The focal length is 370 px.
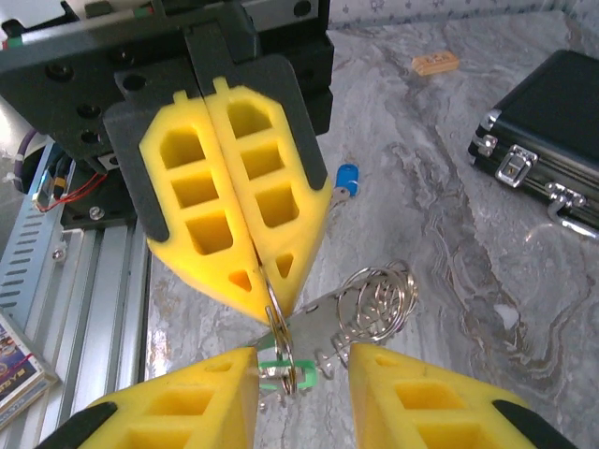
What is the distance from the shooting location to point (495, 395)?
64 millimetres

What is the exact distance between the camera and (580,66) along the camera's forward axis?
413 millimetres

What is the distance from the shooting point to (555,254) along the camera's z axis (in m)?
0.337

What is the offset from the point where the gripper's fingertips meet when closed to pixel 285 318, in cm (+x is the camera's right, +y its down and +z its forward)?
(-0.5, -1.0, 0.7)

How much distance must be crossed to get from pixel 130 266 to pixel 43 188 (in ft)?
0.427

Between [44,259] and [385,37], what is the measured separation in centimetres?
56.8

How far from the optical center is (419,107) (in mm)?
478

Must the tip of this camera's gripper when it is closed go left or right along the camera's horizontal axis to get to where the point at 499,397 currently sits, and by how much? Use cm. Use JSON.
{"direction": "right", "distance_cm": 3.4}

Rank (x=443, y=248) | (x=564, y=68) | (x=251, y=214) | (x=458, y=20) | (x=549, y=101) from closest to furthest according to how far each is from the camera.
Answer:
(x=251, y=214) → (x=443, y=248) → (x=549, y=101) → (x=564, y=68) → (x=458, y=20)

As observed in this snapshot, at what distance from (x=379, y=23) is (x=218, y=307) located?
0.609 meters

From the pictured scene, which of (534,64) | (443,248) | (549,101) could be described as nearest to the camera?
(443,248)

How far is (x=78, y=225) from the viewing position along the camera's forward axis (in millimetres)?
349

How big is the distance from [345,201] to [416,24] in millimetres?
435

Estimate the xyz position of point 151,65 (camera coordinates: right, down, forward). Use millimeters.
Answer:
(-43, -45, 103)

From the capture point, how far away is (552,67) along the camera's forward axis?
412mm

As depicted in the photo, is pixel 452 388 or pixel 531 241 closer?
pixel 452 388

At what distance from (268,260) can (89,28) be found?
82 mm

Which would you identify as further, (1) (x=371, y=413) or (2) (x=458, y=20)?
(2) (x=458, y=20)

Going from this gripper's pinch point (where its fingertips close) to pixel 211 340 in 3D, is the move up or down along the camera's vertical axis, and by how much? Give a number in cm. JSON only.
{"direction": "down", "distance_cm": 5.6}

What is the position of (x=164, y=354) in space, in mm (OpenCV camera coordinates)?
(-105, 101, 281)

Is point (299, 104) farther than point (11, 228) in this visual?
No

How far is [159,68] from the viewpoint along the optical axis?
103 millimetres

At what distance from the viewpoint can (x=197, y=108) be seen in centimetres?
9.6

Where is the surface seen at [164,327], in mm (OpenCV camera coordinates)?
(-110, 83, 294)

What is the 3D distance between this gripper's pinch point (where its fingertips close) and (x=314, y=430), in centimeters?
18.8

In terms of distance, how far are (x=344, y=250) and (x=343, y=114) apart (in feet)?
0.683

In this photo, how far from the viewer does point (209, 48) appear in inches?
3.90
